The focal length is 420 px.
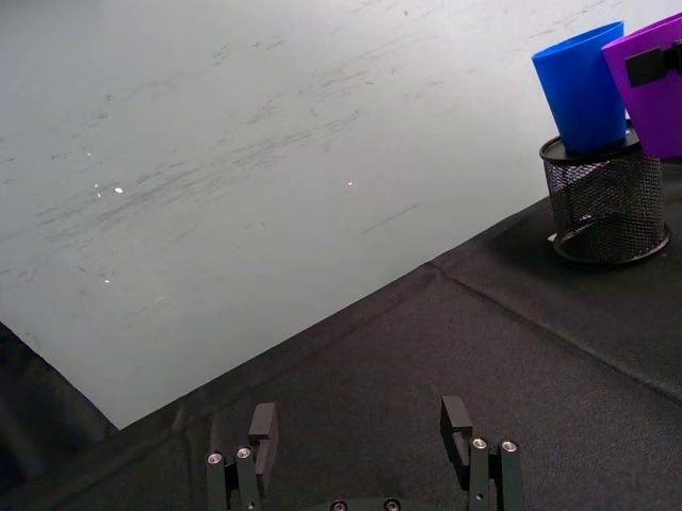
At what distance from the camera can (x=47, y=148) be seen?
55.6cm

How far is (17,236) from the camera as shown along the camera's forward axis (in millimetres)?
576

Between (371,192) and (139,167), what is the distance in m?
0.360

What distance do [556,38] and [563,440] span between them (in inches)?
28.70

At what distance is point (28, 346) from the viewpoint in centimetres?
57.7

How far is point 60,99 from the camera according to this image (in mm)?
543

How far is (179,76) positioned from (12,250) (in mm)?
338

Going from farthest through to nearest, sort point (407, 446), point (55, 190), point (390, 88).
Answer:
point (390, 88) > point (55, 190) > point (407, 446)

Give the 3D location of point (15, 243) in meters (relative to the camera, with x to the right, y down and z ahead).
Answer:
(-0.456, -0.008, 0.579)

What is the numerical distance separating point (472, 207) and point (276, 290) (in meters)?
0.393

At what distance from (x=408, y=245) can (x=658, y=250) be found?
454 millimetres

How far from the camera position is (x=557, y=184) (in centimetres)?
35.9

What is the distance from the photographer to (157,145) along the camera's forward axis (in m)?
0.594

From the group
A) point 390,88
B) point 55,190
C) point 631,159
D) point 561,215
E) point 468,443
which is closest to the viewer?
point 468,443

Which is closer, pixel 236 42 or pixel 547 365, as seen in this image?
pixel 547 365

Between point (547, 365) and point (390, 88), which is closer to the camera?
point (547, 365)

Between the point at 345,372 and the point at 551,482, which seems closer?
the point at 551,482

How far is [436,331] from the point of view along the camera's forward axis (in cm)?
36.3

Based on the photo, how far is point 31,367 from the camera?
58.0 centimetres

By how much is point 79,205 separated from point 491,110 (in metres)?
0.676

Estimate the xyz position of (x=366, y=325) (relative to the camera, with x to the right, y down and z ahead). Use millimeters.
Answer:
(23, 74, 410)

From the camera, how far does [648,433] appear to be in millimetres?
223

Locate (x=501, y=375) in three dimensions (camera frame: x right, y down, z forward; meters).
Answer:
(0.112, 0.089, 0.295)
